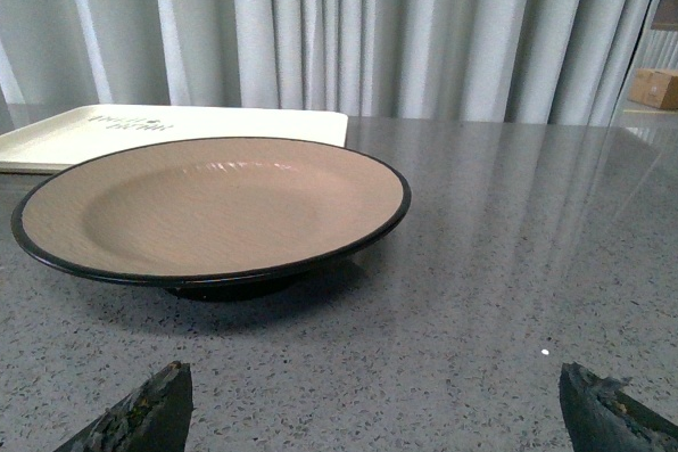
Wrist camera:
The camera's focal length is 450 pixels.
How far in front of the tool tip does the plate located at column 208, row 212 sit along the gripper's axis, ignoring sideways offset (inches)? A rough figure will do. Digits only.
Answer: 9
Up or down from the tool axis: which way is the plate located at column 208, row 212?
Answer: down
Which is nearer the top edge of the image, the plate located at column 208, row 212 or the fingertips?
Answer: the plate located at column 208, row 212
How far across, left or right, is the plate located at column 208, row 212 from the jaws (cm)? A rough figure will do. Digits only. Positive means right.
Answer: -9
